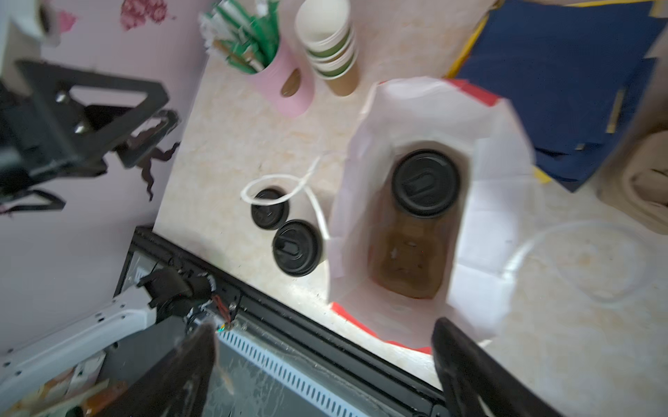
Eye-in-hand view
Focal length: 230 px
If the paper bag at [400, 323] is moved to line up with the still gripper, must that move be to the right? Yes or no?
No
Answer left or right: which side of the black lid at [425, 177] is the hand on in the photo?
Left
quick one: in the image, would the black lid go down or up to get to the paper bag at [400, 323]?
Down
